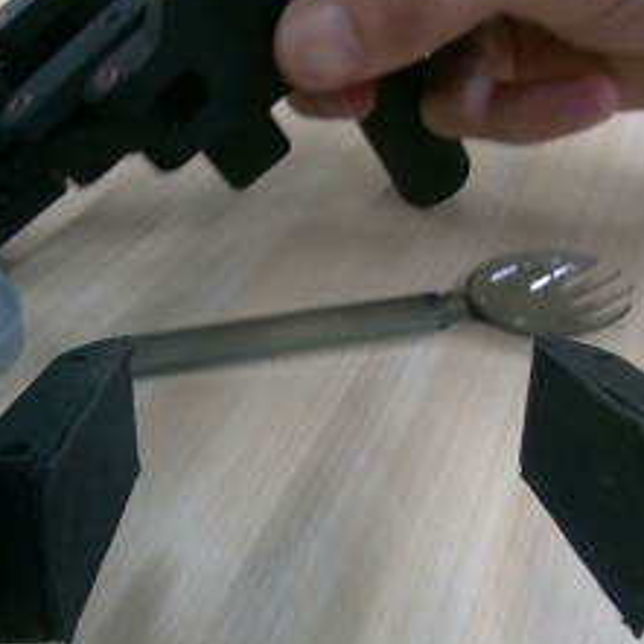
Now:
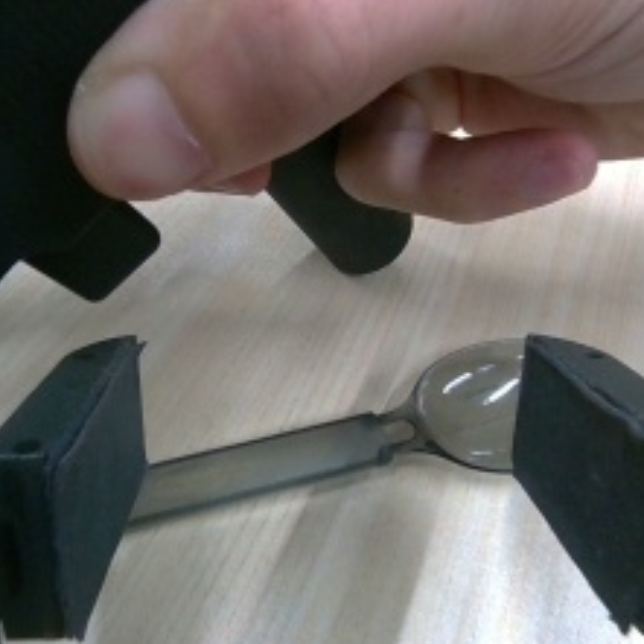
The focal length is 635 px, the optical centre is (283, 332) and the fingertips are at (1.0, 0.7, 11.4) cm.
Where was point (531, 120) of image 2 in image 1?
[569, 68]
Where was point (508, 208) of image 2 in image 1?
[552, 132]
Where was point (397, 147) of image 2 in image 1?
[470, 87]
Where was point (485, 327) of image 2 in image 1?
[524, 246]
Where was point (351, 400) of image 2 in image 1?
[419, 285]
